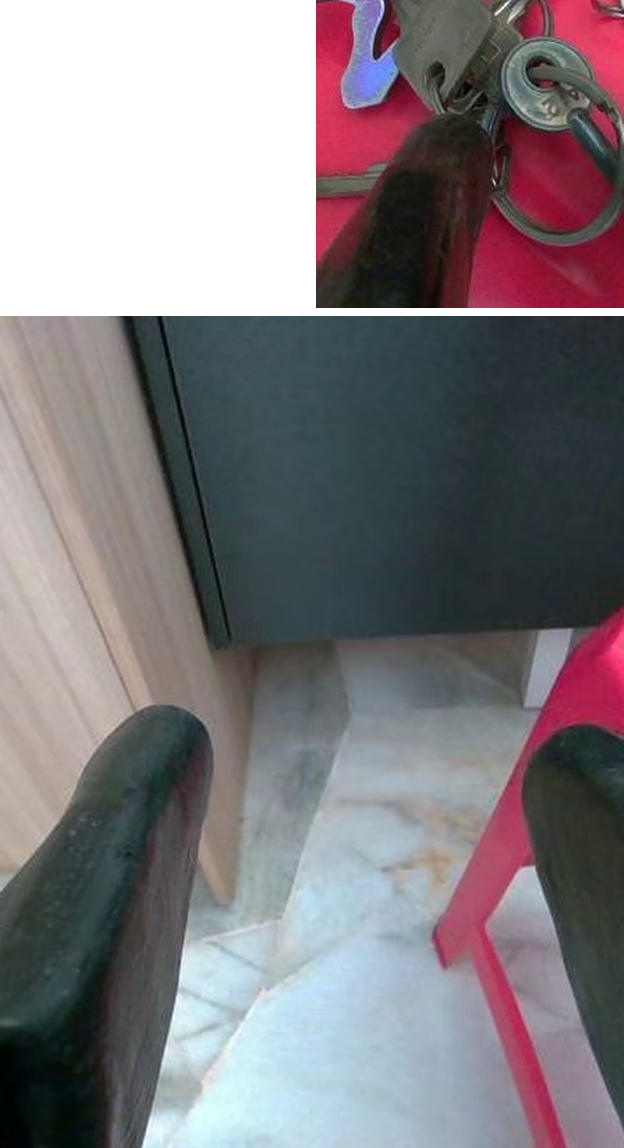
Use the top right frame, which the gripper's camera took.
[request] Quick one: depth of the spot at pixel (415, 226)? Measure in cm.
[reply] Depth: 6.7 centimetres.
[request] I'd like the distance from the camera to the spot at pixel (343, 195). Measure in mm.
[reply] Roughly 125 millimetres.
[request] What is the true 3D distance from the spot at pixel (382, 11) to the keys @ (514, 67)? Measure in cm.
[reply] Best guess: 3.4 centimetres.
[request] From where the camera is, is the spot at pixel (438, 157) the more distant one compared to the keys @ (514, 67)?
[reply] no
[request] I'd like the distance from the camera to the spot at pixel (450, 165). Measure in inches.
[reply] I'd say 3.2 inches.
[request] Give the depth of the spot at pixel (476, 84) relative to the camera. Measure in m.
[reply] Around 0.111 metres.
